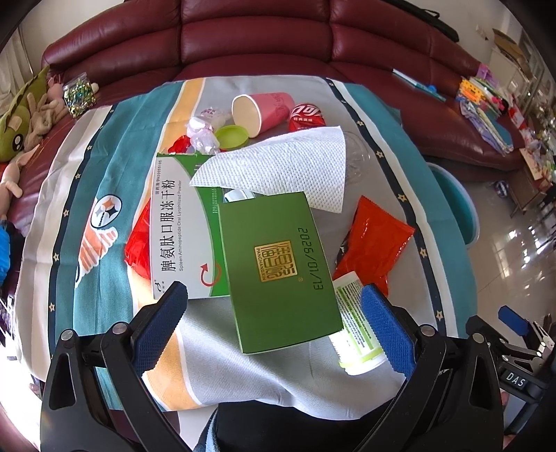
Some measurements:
Prompt: To get the white-and-green medicine box at (181, 236) onto the tipped pink paper cup, is the required image direction down or up?
Response: up

Prompt: Toward the red snack packet: must the green lid shift left or right in the frame?
Response: right

Prompt: Considering only the image's vertical axis, to reach the red snack packet, which way does the paper towel at (285, 170) need to move?
Response: down

Prompt: right or left: where does the green label have to go to get to the tipped pink paper cup?
Response: left

Prompt: From the green box at (278, 268), is the tipped pink paper cup down or up in the frame?
Response: up

Prompt: In this wrist-camera image, is the white-and-green medicine box at (181, 236) farther from the camera than the tipped pink paper cup or closer to it?
Response: closer

Prompt: Which way, closer to the camera or farther from it, must the white-and-green medicine box at (181, 236) be carried to arrive at the green lid?
Response: farther

